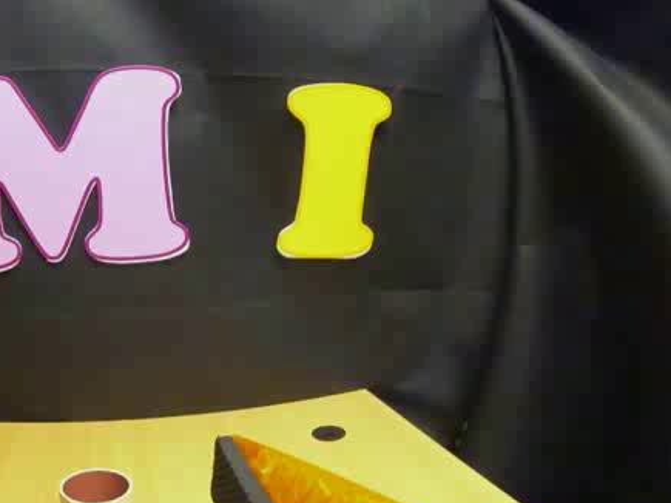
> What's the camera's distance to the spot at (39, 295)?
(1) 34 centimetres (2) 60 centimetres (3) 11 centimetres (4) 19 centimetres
(2)
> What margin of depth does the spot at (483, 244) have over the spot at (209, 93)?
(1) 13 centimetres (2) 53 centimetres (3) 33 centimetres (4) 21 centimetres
(3)
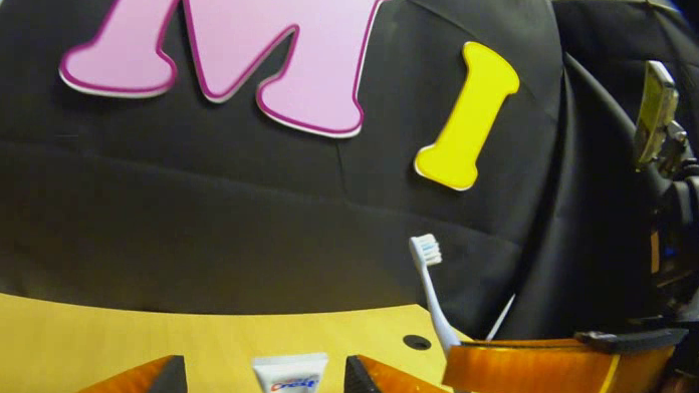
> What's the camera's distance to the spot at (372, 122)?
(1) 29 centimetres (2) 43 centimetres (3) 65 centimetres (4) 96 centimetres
(2)
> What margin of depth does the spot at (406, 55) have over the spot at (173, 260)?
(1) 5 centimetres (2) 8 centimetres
(2)
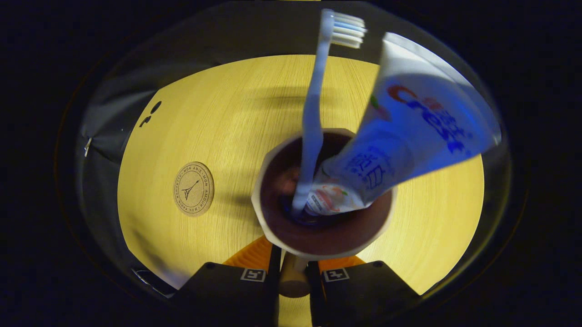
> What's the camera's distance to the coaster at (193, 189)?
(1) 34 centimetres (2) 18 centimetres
(2)
